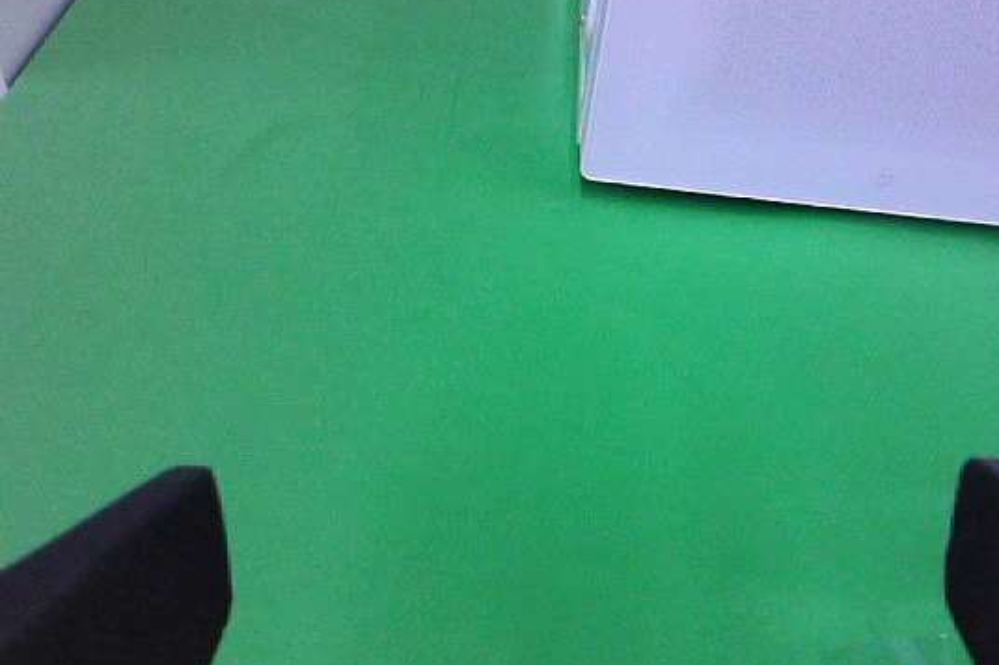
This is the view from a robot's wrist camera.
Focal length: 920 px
Along the tool's pointing axis, how far past the tip is the microwave at <895, 53>?
=> 22.7 centimetres
Please say whether the microwave at <895, 53> lies to the right of the robot's hand. Return a boolean.
=> true
Work out whether, in its camera frame, the gripper shifts up or down to point straight at the microwave at <895, 53>.
=> up
